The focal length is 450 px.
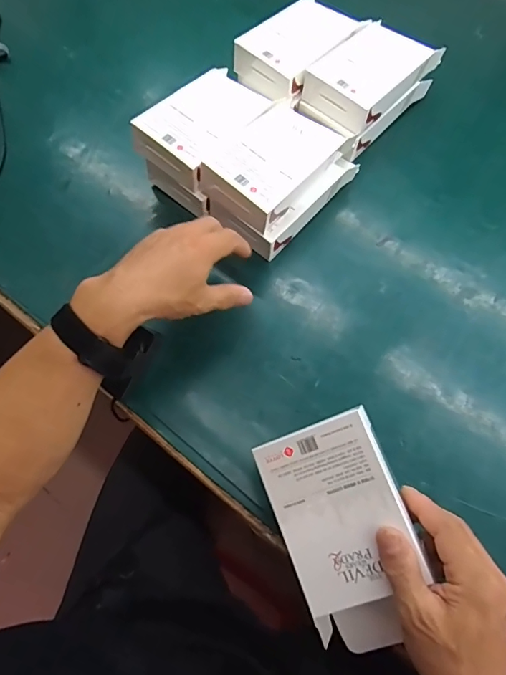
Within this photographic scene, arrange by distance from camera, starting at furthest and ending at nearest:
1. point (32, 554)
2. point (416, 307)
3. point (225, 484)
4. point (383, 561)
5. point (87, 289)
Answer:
1. point (32, 554)
2. point (416, 307)
3. point (225, 484)
4. point (87, 289)
5. point (383, 561)

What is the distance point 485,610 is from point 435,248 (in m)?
0.38

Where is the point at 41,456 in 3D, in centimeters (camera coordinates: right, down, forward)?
(-17.1, 9.6, 36.0)

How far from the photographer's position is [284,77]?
21.56 inches

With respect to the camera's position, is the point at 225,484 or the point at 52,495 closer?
the point at 225,484

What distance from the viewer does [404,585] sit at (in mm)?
308

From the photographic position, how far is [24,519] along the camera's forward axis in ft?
3.64

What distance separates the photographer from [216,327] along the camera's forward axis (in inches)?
18.81

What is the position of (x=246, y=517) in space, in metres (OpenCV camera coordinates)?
(-0.006, 0.167, 0.413)

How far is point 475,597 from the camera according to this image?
292 millimetres

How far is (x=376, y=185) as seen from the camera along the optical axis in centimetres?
57.4

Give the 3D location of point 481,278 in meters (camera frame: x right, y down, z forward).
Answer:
(0.264, -0.068, 0.516)

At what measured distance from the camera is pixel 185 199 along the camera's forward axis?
0.54 meters

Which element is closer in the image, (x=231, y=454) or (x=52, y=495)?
(x=231, y=454)

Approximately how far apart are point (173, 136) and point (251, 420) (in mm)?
320

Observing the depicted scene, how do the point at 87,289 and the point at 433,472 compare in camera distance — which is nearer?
the point at 87,289

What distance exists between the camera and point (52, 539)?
114.9cm

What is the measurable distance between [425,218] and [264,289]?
0.23 m

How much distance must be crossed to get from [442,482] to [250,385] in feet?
0.68

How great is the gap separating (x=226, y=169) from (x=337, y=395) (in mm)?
263

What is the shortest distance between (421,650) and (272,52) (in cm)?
62.4

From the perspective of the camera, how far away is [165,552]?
564 millimetres

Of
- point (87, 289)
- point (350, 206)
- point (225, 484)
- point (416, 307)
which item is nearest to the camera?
point (87, 289)
